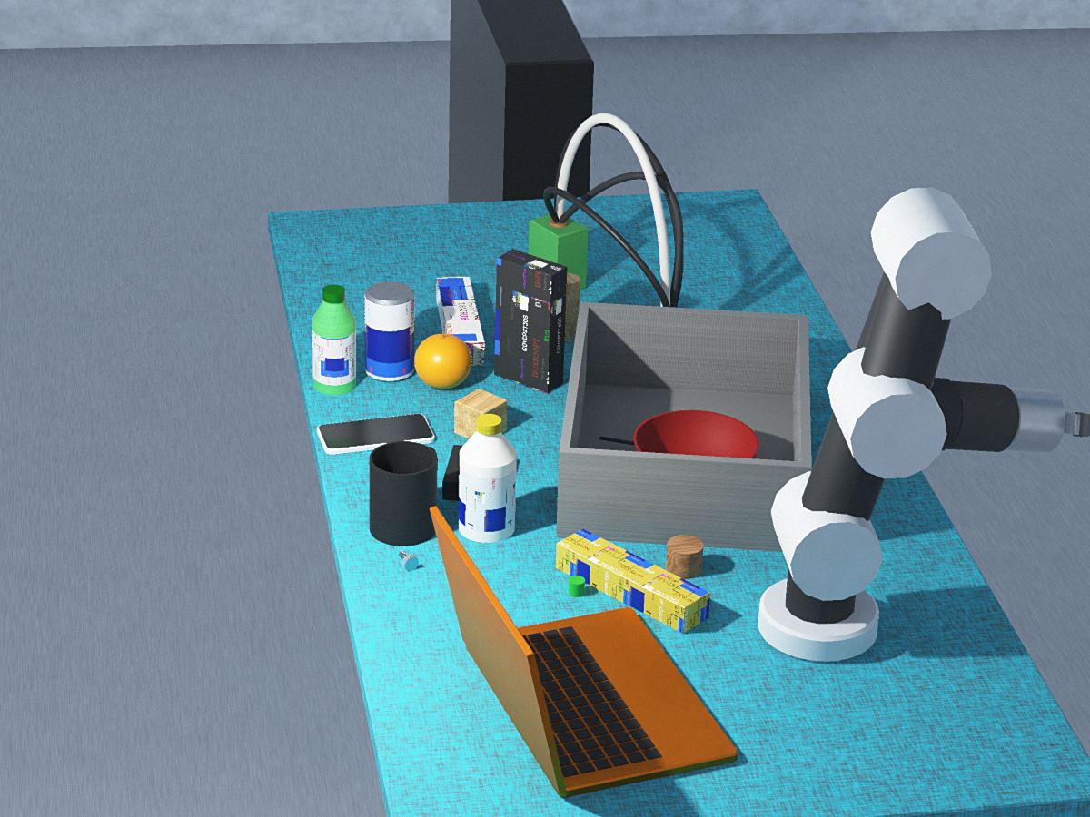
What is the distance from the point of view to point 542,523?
3.331 m

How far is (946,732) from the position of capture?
2971mm

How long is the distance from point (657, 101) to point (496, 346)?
2929 mm

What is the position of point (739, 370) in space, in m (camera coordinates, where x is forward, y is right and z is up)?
(3.612, 0.258, 0.050)

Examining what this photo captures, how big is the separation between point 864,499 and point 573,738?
42.1 cm

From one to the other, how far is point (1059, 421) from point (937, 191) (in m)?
0.289

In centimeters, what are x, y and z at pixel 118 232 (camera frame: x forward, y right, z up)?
(576.0, -90.1, 37.1)

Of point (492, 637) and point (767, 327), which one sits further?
point (767, 327)

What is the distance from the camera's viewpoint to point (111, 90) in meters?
6.442

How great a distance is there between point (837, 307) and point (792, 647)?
2530mm

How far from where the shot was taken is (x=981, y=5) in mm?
6916

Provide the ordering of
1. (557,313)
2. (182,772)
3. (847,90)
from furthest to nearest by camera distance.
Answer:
(847,90)
(182,772)
(557,313)

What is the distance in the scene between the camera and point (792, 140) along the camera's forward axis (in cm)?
629.2

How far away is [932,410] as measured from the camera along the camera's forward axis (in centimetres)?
287.2

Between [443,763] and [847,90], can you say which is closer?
[443,763]

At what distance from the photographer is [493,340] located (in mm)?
3750

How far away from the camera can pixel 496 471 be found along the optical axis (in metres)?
3.242
